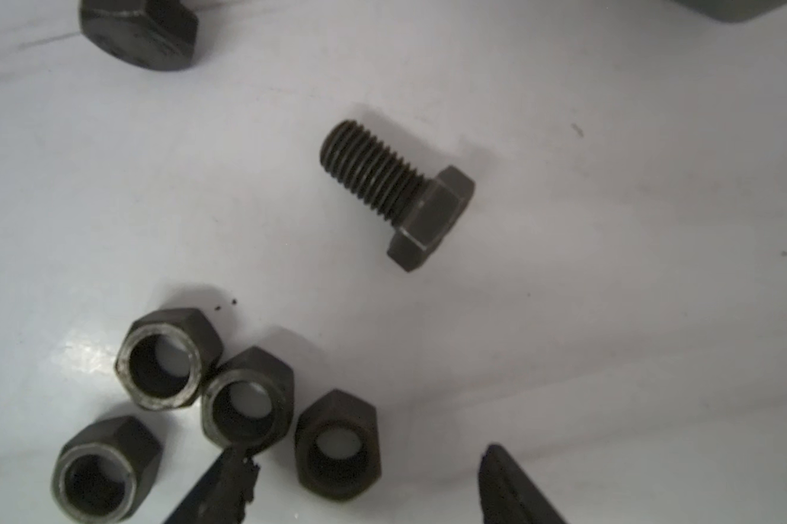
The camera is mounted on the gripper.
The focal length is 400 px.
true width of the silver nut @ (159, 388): 2.0 centimeters
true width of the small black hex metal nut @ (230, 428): 2.2 centimeters
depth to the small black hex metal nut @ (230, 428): 9.9 centimeters
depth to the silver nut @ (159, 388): 9.9 centimeters
